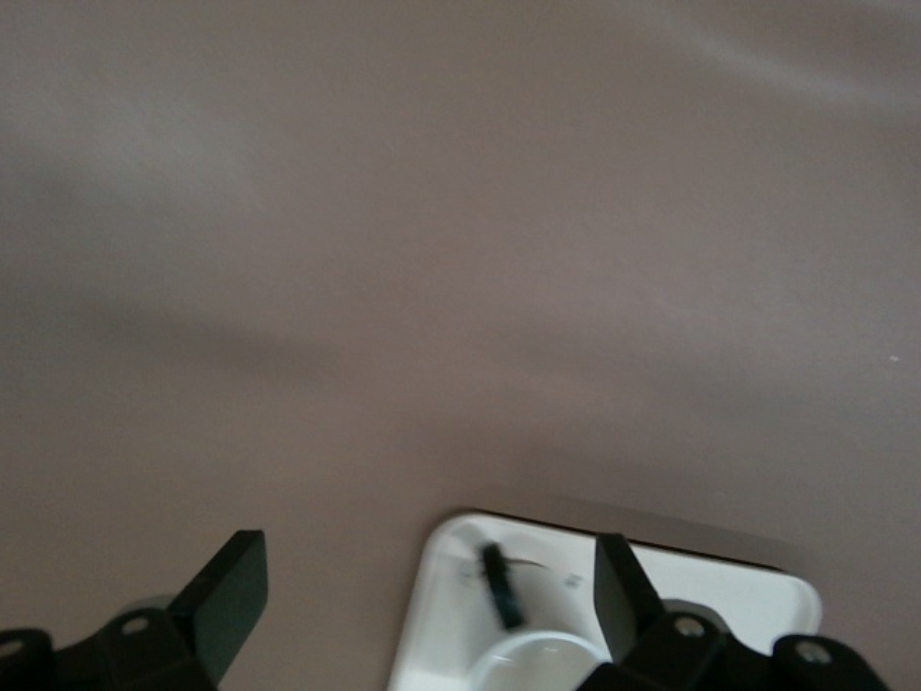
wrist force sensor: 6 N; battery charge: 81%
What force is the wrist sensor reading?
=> The wrist force sensor reads 6 N.
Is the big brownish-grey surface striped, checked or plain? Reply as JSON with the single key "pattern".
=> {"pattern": "plain"}
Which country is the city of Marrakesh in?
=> Morocco
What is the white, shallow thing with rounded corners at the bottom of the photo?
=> It looks like a tray.
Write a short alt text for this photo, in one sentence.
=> Two black gripper fingers above a brownish-grey surface, with part of a white tray holding a round white item and a small dark object.
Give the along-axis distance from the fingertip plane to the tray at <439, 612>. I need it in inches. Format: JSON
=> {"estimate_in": 8.9}
